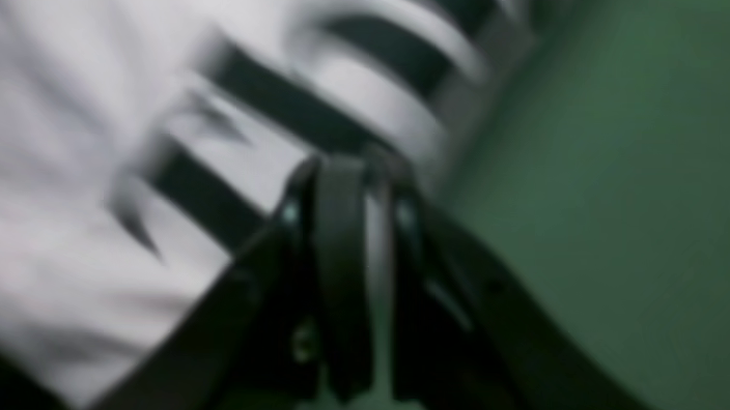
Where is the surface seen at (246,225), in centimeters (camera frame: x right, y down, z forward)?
(-3.8, 0.7, 18.1)

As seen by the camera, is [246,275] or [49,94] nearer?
[246,275]

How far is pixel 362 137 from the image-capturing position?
0.184 metres

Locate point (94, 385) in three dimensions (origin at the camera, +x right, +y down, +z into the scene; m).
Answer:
(-0.086, 0.058, 0.179)

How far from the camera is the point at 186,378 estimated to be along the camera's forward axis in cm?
6.6

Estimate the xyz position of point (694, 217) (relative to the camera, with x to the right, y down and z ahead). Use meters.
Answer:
(0.100, 0.004, 0.171)

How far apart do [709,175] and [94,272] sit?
0.647 ft

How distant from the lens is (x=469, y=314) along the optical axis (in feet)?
0.257

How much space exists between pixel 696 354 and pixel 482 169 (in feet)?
0.276

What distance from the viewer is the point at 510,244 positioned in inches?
7.05

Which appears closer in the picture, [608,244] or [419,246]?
[419,246]

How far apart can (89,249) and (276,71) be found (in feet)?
0.281

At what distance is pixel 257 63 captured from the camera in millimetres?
197

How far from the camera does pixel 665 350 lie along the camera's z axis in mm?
164

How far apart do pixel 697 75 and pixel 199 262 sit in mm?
170

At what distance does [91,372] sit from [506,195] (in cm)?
14.5

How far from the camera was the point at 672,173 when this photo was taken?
0.578 feet

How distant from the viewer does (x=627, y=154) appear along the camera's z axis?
18.0cm

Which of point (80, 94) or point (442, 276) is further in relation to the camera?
point (80, 94)

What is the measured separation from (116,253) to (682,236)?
0.178m

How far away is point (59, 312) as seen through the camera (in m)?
0.183
